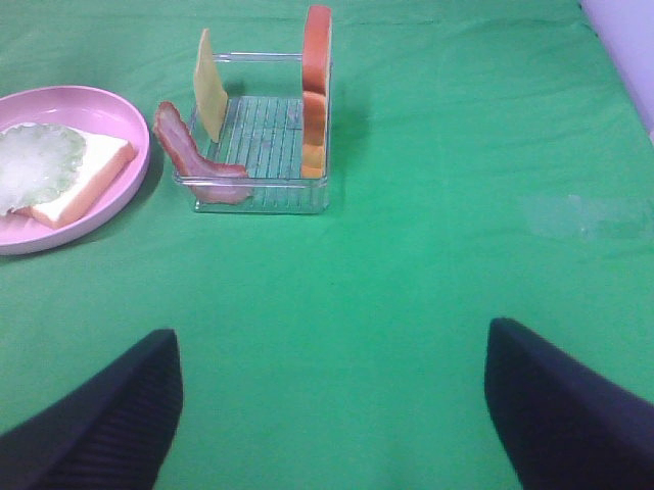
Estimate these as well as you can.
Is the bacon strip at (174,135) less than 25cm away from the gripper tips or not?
No.
